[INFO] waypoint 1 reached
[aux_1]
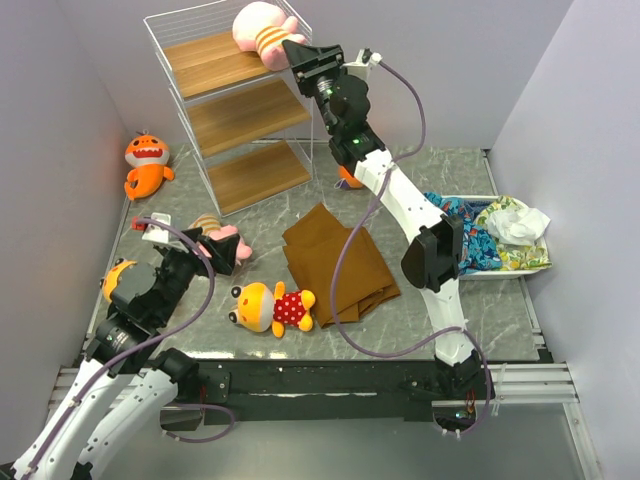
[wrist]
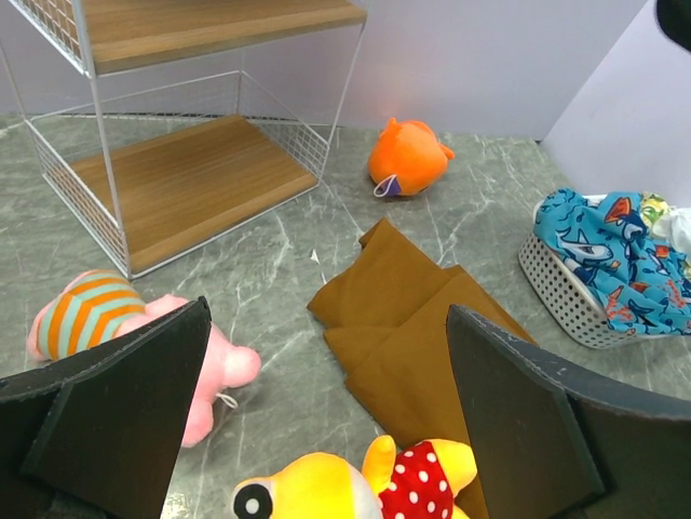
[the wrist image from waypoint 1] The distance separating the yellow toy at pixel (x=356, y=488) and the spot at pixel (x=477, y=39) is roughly 71.4 cm.
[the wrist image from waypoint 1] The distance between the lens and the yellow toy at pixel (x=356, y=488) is 31.8 cm.
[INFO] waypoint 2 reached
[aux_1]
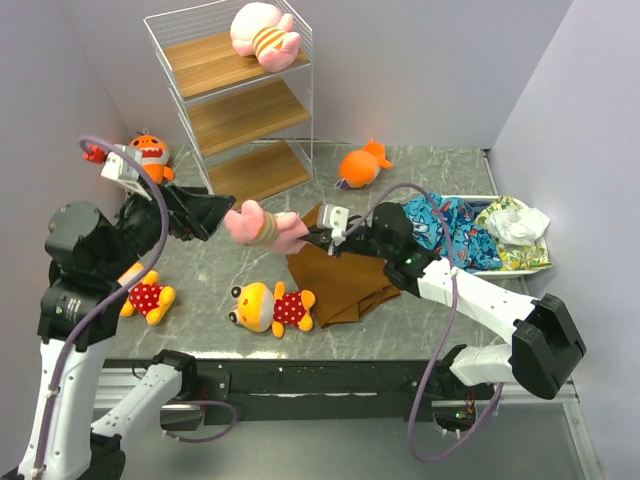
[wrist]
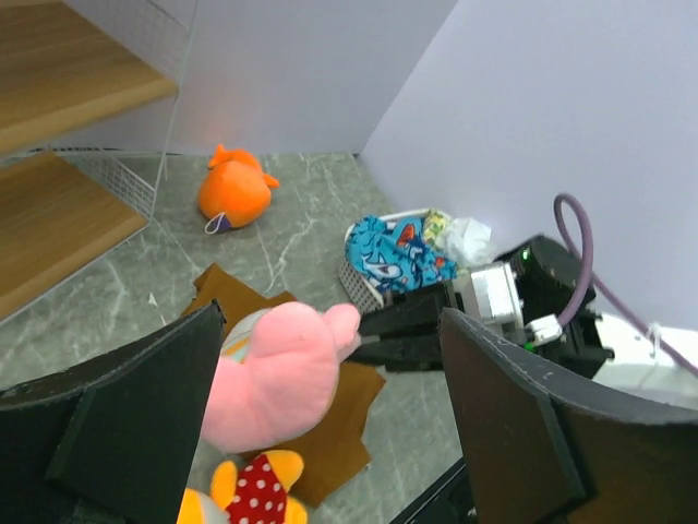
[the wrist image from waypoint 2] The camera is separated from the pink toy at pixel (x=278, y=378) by 23.0 cm.
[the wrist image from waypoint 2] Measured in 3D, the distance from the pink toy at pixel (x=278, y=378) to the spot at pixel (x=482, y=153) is 78.9 cm.
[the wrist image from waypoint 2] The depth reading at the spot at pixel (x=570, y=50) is 73.9 cm.
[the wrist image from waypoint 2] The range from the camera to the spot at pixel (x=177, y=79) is 50.3 cm.
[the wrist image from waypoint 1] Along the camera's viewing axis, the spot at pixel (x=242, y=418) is 40.8 cm out.
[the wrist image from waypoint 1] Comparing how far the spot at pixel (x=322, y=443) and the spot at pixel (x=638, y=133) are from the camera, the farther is the spot at pixel (x=638, y=133).
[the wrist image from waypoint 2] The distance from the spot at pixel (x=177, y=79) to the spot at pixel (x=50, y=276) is 29.8 cm.
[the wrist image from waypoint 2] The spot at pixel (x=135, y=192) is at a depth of 69.7 cm.
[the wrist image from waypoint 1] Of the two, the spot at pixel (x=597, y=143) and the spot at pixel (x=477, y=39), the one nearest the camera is the spot at pixel (x=477, y=39).
